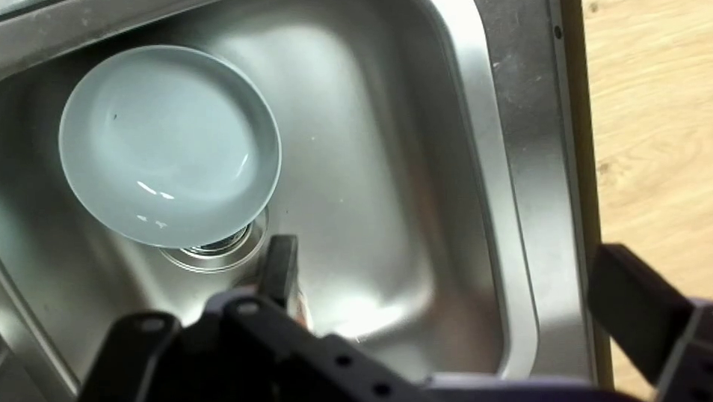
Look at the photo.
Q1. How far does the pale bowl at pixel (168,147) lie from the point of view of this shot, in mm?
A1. It's 517 mm away.

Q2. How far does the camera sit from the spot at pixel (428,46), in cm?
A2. It's about 43.5 cm away.

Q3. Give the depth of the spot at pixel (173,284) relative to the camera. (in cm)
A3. About 56.4 cm.

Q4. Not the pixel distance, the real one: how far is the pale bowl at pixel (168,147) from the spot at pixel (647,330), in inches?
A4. I'd say 18.2 in.

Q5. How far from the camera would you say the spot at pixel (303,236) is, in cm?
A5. About 57.2 cm.

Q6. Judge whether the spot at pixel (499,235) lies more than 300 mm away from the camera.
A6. yes

